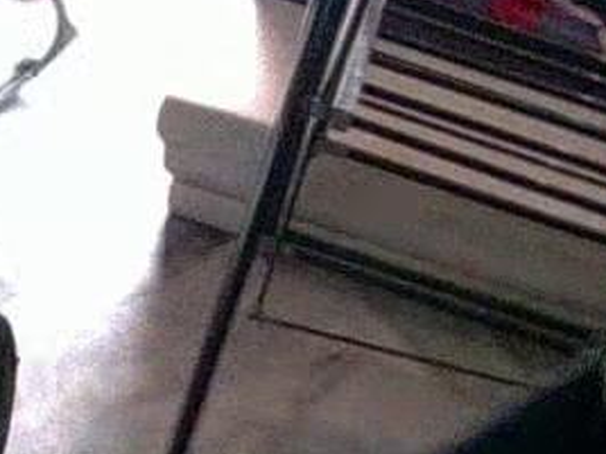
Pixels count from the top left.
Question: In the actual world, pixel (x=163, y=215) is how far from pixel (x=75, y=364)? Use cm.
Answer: 38.7 cm

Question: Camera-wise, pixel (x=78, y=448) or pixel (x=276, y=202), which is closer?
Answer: pixel (x=276, y=202)

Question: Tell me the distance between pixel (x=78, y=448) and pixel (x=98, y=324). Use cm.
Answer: 22.0 cm

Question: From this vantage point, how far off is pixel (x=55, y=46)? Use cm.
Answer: 171.0 cm

